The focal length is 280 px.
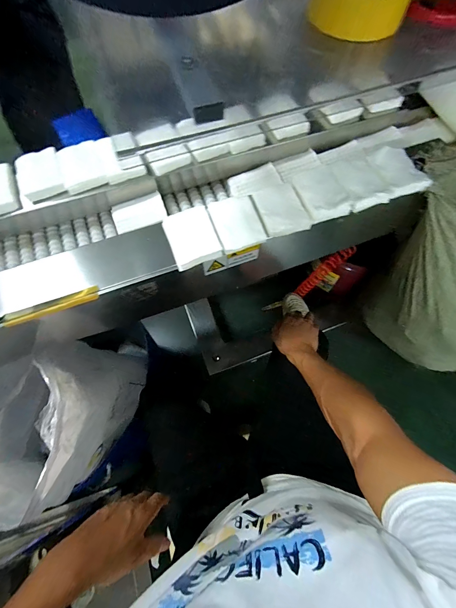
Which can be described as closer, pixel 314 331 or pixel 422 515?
pixel 422 515

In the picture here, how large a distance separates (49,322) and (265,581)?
1.914 feet

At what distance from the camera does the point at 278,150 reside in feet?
1.962

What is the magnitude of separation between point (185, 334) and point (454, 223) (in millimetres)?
949

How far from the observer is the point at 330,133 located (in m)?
0.597

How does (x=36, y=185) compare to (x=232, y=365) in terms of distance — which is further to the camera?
(x=232, y=365)

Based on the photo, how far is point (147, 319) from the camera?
111.5 cm

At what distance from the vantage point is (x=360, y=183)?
485 millimetres

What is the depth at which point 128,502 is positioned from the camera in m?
0.397

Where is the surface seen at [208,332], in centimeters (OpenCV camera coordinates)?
(-8.5, 12.6, 123.0)

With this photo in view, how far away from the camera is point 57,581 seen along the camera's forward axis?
319 mm

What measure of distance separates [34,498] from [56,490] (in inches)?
1.79

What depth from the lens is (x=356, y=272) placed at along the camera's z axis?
1.200 m

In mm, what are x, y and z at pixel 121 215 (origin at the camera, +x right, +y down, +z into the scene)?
(-210, -174, 548)

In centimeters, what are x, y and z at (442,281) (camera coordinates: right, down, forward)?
(50.7, -5.3, 66.0)

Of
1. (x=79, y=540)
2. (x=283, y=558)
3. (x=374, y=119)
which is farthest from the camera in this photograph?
(x=374, y=119)

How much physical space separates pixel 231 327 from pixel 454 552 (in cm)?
107.9

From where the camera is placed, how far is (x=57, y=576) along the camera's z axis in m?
0.322

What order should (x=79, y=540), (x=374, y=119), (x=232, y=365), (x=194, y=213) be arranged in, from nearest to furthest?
1. (x=79, y=540)
2. (x=194, y=213)
3. (x=374, y=119)
4. (x=232, y=365)

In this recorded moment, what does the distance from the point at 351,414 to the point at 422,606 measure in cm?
24.2

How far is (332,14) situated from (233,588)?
57.6 cm

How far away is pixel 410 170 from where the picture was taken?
0.499 metres

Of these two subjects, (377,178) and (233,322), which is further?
(233,322)
